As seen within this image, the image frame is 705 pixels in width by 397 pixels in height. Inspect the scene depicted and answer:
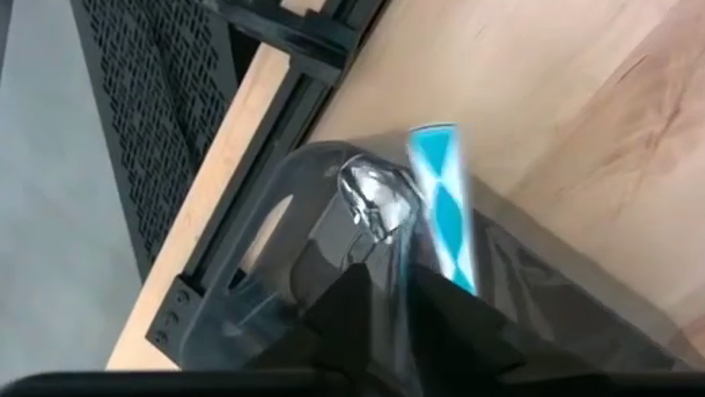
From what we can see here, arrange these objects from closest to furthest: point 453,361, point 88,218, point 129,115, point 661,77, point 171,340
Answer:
point 453,361
point 661,77
point 171,340
point 129,115
point 88,218

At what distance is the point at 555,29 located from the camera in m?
0.176

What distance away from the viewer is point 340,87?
211 millimetres

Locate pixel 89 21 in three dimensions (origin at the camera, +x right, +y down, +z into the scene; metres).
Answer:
(-0.319, -0.215, 0.528)

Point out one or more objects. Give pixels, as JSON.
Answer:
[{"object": "spoon", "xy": [379, 198]}]

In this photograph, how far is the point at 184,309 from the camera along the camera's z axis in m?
0.244

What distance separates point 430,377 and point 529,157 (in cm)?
13.5

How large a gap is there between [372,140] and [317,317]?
0.148m

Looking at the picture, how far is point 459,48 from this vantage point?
0.622ft

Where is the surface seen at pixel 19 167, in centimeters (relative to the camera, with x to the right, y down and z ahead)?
(-119.4, -11.2, 154.7)

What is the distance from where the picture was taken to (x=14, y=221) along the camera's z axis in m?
1.652

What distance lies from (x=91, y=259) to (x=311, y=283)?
5.264 feet

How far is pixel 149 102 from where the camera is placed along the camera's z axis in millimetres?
525

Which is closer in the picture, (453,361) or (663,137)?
(453,361)

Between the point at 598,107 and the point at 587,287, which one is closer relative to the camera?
the point at 598,107

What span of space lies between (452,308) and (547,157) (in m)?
0.134

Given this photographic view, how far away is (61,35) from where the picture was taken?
1.306 meters

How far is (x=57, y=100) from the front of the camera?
1.388 m
